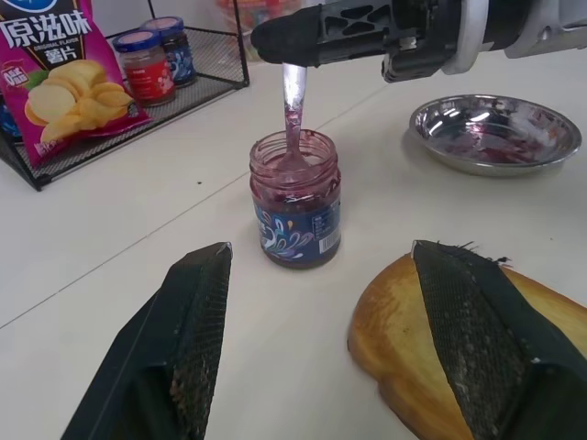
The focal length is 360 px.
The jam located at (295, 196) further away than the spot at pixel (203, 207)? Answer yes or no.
No.
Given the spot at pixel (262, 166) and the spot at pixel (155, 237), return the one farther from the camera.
The spot at pixel (155, 237).
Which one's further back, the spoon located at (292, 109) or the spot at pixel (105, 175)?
The spot at pixel (105, 175).
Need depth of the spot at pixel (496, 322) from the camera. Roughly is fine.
65 mm.
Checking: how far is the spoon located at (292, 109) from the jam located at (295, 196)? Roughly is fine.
53 mm.
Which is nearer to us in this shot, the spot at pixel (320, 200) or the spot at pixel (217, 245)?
The spot at pixel (217, 245).
